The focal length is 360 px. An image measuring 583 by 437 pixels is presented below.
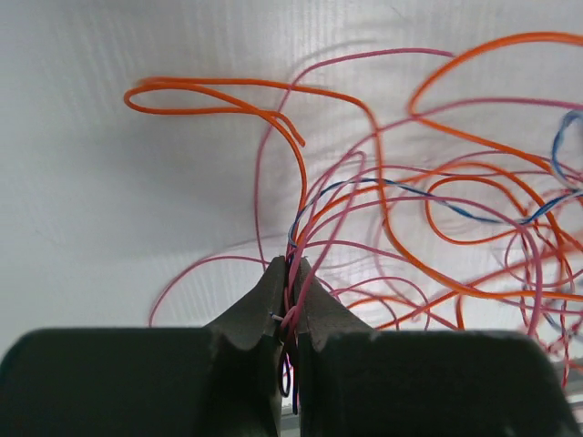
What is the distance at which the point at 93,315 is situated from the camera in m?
0.17

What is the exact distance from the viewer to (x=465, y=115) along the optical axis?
14.5 cm

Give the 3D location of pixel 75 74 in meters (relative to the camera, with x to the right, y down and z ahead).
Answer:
(-0.070, -0.053, 0.123)

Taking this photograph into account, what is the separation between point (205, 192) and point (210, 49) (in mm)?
54

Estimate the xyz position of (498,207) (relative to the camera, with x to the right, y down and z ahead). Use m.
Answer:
(0.104, -0.010, 0.166)

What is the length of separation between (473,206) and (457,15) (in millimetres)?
80

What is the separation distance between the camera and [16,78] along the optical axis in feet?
0.40

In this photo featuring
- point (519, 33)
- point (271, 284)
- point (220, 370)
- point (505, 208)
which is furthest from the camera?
point (505, 208)

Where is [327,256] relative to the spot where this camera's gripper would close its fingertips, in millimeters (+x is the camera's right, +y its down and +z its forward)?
(24, -4, 21)

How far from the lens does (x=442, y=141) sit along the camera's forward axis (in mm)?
148

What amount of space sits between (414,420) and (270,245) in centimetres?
13.8

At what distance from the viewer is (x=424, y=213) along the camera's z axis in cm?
16.3

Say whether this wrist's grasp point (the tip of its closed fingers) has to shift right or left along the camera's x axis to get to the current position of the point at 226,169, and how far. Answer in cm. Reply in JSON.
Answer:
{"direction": "left", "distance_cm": 2.0}

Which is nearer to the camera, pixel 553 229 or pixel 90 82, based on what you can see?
pixel 90 82

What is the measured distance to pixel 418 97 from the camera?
0.458ft

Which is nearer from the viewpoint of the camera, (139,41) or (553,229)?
(139,41)

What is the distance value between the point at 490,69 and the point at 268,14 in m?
0.09

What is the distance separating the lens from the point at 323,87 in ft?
0.44

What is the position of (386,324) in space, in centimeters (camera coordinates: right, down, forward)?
(5.9, 5.3, 19.9)

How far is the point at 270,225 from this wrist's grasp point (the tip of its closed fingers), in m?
0.02

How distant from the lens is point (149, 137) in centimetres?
13.7

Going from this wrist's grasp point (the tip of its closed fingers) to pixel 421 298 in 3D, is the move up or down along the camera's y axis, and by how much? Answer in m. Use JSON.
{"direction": "down", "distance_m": 0.020}

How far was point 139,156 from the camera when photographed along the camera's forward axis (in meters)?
0.14

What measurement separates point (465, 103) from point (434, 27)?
0.107 feet

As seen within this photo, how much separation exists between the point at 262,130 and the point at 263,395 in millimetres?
100

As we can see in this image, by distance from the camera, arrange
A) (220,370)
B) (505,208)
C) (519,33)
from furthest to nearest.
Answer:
(505,208) > (519,33) > (220,370)

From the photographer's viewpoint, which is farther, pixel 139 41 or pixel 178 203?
pixel 178 203
